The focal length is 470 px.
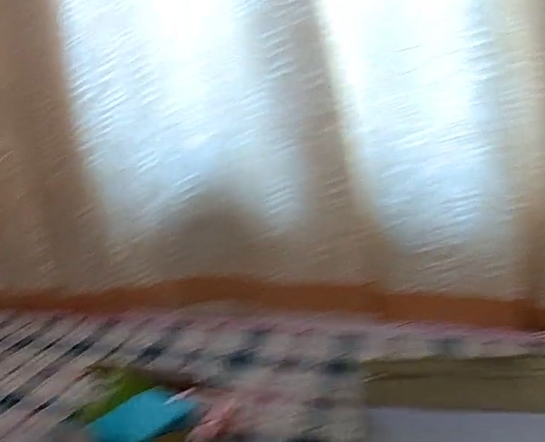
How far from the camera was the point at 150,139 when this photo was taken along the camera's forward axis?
463 millimetres

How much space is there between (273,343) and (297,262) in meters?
0.084

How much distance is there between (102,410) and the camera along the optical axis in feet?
0.835

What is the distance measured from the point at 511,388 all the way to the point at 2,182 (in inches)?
22.22

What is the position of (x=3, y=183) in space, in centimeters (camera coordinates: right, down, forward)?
(-32.4, -6.3, 50.9)

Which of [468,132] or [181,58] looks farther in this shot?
[181,58]

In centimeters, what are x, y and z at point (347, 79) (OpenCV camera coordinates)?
(6.5, -12.7, 39.7)

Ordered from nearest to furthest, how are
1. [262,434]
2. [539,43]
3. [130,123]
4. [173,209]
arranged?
1. [262,434]
2. [539,43]
3. [130,123]
4. [173,209]

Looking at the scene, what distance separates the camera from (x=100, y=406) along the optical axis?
25.6 centimetres

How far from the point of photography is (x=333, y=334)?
0.410 metres

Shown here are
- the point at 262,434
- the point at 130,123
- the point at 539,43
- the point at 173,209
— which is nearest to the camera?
the point at 262,434

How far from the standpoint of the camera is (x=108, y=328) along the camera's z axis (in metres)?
0.467

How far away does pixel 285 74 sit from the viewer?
15.52 inches

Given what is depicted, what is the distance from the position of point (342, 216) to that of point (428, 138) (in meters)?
0.105

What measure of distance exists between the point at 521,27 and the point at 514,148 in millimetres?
119

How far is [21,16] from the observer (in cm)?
43.1

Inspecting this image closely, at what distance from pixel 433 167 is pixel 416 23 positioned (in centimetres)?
12.5

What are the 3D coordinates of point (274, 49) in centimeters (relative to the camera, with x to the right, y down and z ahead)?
(0.3, -15.2, 39.2)

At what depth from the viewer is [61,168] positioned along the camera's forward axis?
0.468m

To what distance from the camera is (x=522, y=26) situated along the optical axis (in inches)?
14.12

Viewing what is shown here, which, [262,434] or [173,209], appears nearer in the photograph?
[262,434]

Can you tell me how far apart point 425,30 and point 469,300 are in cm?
24.3

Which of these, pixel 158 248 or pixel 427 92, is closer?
pixel 427 92
